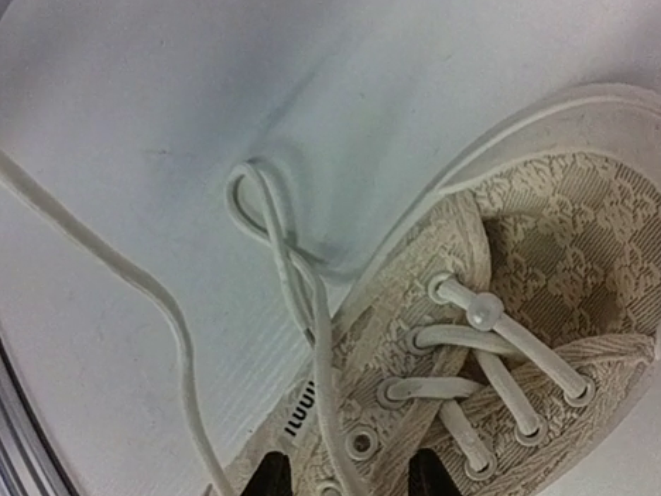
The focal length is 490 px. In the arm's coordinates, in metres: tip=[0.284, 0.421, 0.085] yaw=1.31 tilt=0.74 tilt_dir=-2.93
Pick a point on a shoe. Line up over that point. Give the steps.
Shoe: at (557, 270)
Going straight down, the gripper lands at: (392, 442)
Gap right in the image: about 0.041 m
Gap up in the image: about 0.043 m
Image right, in the arm's axes = (cos(yaw), sin(yaw)) = (cos(1.31), sin(1.31)) = (0.258, 0.966)
Image up, in the arm's axes = (-sin(yaw), cos(yaw)) = (-0.966, 0.258)
Move = gap right * image right + gap up * image up = 0.041 * (0.258, 0.966) + 0.043 * (-0.966, 0.258) = (-0.031, 0.051) m
New position = tip + move = (0.284, 0.421) + (-0.031, 0.051) = (0.253, 0.472) m
Length of the move = sqrt((-0.031)^2 + 0.051^2) = 0.060 m
Lined up already (within 0.02 m)? 0.060 >= 0.02, so no
